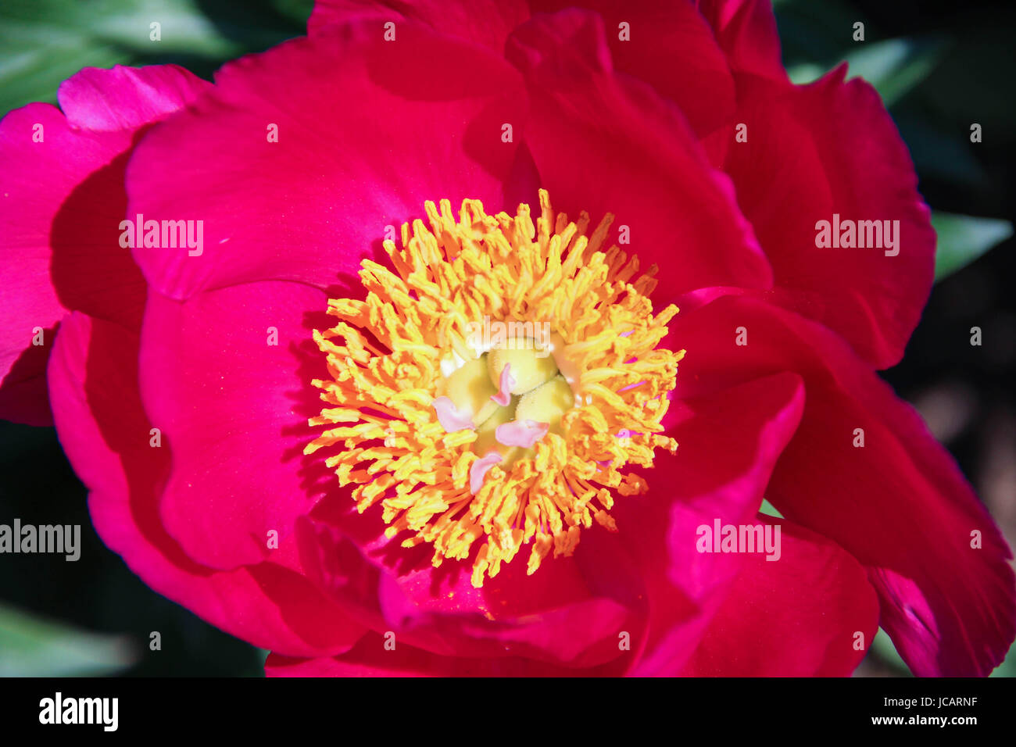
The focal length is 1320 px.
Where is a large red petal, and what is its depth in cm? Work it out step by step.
Location: (326, 155)
Opposite edges: (131, 213), (521, 88)
Apparent span = sqrt((521 - 131)^2 + (213 - 88)^2) = 410 px
Actual span ≈ 5.1 cm
Depth = focal length * actual span / apparent span = 1320 * 5.1 / 410 = 16.4 cm
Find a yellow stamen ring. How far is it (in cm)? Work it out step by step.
Location: (545, 388)
Opposite edges: (386, 534), (612, 217)
Apparent span = sqrt((612 - 386)^2 + (534 - 217)^2) = 389 px
Actual span ≈ 5.1 cm
Depth = focal length * actual span / apparent span = 1320 * 5.1 / 389 = 17.3 cm
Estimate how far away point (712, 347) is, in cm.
16.8
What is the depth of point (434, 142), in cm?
17.1
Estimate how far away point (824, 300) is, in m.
0.157
